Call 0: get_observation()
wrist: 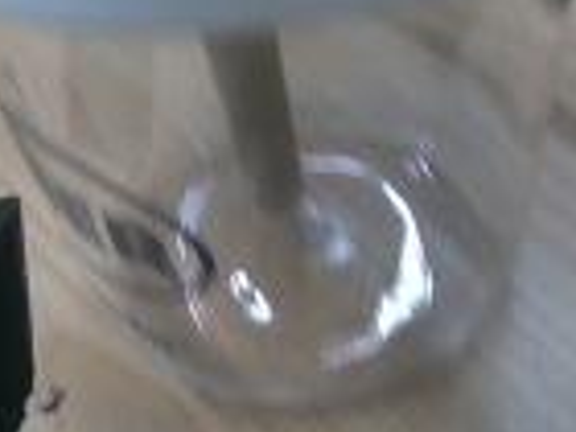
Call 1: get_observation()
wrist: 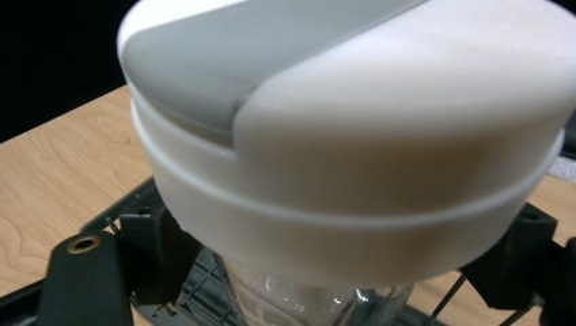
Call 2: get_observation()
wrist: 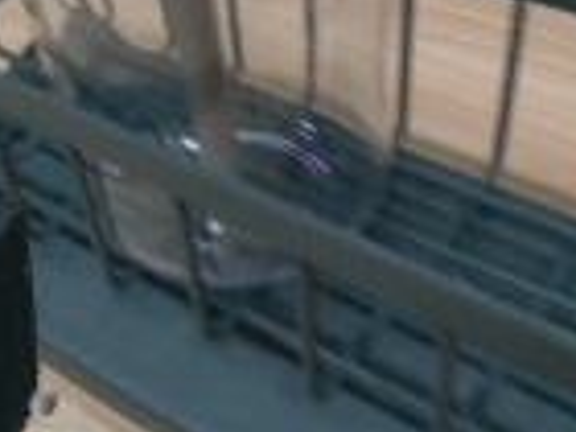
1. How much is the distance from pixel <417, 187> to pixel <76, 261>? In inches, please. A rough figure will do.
Around 4 inches
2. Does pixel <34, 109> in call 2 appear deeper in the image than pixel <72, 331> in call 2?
No
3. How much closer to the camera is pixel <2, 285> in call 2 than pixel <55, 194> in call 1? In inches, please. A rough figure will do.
9 inches
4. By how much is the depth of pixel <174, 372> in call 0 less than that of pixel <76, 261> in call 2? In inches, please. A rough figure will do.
4 inches
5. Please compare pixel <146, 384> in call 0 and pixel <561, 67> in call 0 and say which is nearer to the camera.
Pixel <146, 384> in call 0
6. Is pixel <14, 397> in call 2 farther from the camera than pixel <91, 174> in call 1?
No
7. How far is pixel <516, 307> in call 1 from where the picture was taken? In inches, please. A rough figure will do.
Around 3 inches
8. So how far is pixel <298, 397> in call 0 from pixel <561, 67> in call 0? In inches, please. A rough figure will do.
Around 3 inches
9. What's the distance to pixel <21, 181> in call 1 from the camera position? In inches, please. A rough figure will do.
Around 13 inches
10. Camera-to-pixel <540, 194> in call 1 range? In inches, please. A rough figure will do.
Around 12 inches
